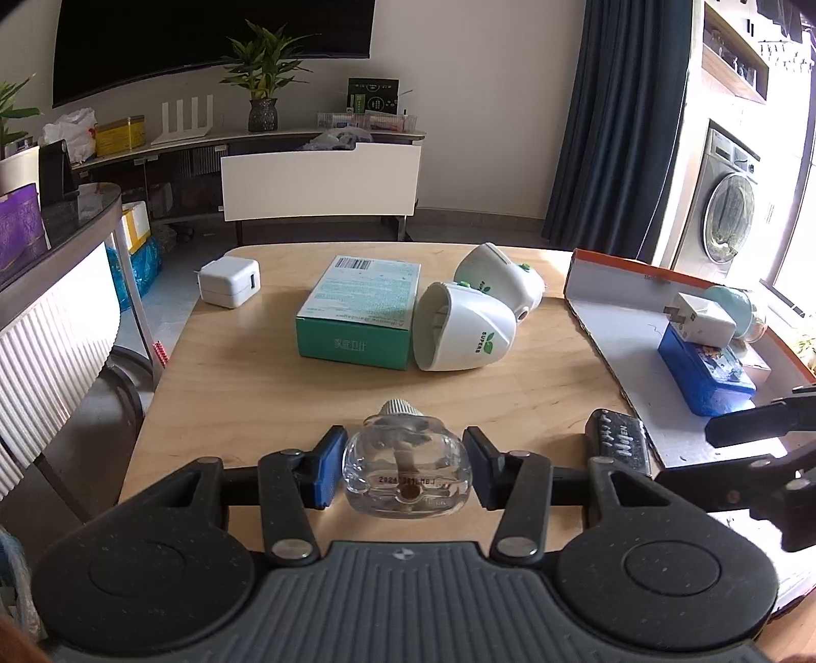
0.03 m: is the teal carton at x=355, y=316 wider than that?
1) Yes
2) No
1) Yes
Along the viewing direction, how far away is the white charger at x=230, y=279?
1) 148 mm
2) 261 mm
2) 261 mm
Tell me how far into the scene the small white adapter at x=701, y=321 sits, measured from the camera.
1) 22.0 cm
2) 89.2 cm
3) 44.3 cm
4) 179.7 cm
1) 22.0 cm
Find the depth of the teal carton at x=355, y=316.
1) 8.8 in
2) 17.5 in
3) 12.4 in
1) 8.8 in
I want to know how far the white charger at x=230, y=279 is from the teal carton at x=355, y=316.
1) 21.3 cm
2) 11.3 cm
2) 11.3 cm
